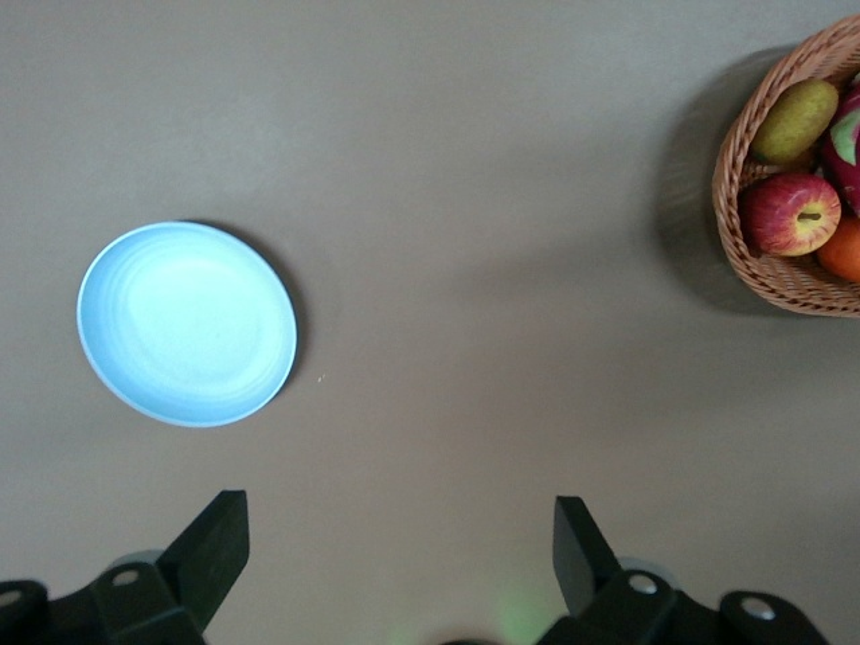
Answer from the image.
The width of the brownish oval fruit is 45 millimetres.
